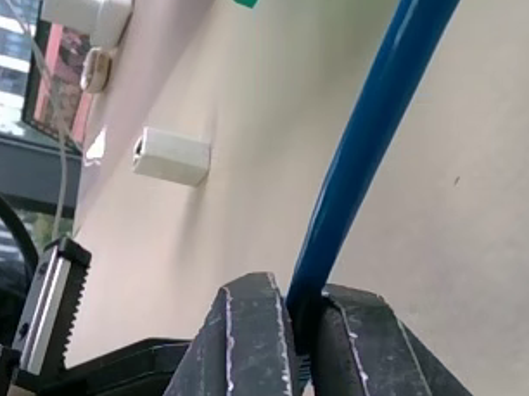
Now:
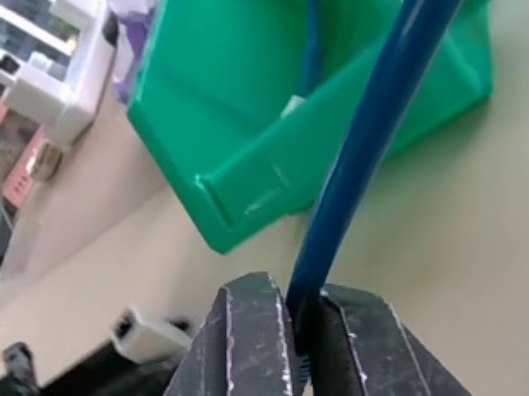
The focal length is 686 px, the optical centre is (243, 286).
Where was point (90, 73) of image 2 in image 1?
out of view
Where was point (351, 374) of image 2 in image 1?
on the gripper
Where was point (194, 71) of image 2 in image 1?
out of view
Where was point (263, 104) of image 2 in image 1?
out of view
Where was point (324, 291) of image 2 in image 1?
on the gripper
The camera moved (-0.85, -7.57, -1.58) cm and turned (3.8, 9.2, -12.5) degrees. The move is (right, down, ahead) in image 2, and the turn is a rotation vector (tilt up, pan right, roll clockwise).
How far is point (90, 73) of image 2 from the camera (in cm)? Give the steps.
In image 1: out of view, so can't triangulate
Estimated depth ≈ 61.1 cm
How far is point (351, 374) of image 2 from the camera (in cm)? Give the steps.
In image 1: it moves with the camera, so can't triangulate
Estimated depth ≈ 7.3 cm
